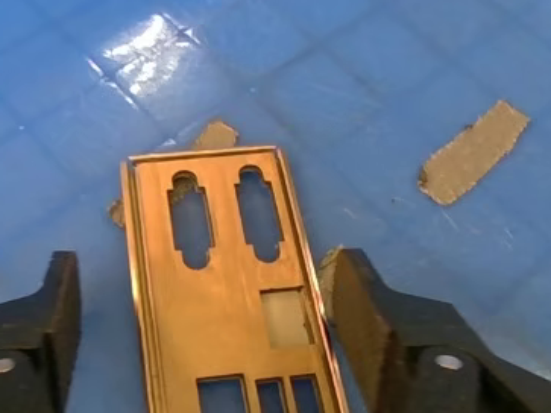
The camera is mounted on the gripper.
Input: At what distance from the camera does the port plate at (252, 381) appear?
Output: It's roughly 16.0 cm from the lens.
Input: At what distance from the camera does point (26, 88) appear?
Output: It's roughly 20.3 cm from the lens.
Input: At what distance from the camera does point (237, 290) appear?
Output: It's roughly 17.3 cm from the lens.
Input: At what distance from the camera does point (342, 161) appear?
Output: It's roughly 20.0 cm from the lens.
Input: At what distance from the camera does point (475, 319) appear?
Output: It's roughly 17.7 cm from the lens.
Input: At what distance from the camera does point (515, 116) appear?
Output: It's roughly 21.7 cm from the lens.
